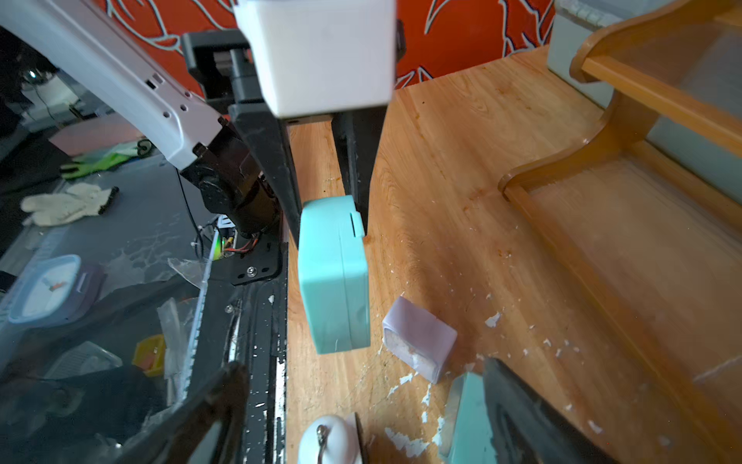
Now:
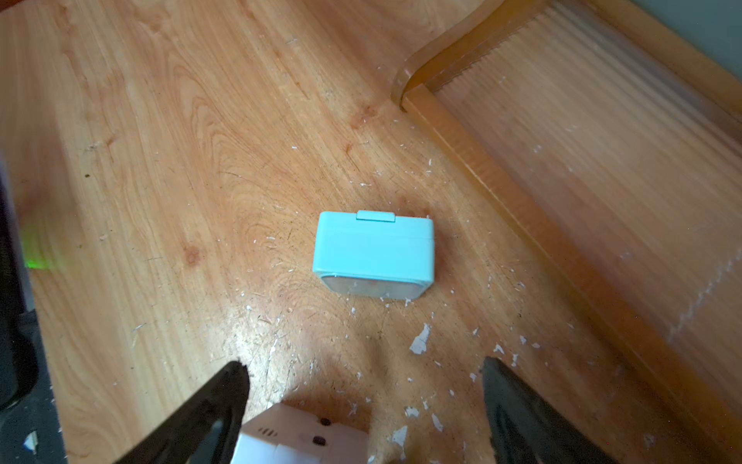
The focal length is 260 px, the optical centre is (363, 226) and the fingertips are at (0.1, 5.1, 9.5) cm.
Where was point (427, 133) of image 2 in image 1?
[518, 211]
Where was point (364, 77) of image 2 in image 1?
[481, 175]
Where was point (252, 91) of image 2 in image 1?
[415, 170]
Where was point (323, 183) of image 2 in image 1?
[446, 222]
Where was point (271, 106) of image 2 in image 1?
[424, 179]
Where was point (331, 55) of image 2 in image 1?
[463, 161]
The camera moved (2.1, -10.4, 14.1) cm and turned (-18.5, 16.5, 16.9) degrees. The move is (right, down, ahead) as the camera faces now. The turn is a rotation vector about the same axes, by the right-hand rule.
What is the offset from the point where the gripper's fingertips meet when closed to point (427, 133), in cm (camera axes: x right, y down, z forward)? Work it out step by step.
In image 1: (518, 211)
Lens distortion: small, but non-square pixels can throw off triangulation
Estimated depth ≈ 19.1 cm
Right of the camera ≈ 4.7 cm
Down from the camera ≈ -6.4 cm
From the fingertips = (right, down, depth) - fingertips = (4.7, -6.4, 19.1) - (0.1, 5.1, 9.5) = (4.6, -11.5, 9.6) cm
Between the fingers? no
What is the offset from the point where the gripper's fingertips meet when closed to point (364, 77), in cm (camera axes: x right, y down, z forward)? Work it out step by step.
In image 1: (481, 175)
Lens distortion: small, but non-square pixels can throw off triangulation
Estimated depth ≈ 22.9 cm
Right of the camera ≈ 0.1 cm
Down from the camera ≈ -12.2 cm
From the fingertips = (right, down, depth) - fingertips = (0.1, -12.2, 22.9) - (0.1, 5.1, 9.5) = (0.0, -17.3, 13.4) cm
Between the fingers? no
